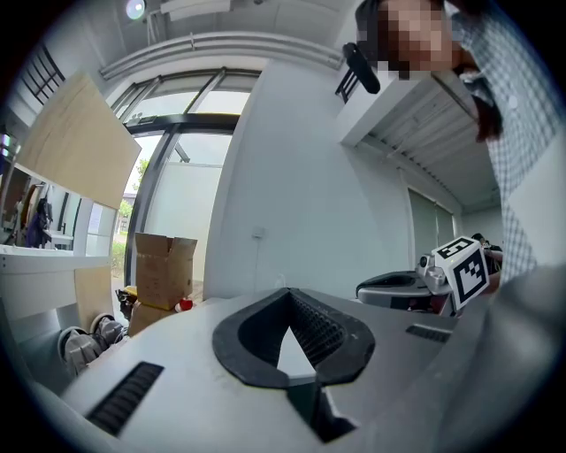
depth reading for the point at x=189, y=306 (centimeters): 60.2
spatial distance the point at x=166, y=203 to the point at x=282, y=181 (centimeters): 128.0
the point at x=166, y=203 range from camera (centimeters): 116.9
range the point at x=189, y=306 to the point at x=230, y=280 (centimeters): 34.0
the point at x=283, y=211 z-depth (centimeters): 107.8
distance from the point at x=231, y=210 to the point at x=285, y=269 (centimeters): 62.1
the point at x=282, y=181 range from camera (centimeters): 112.1
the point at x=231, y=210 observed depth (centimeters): 98.7
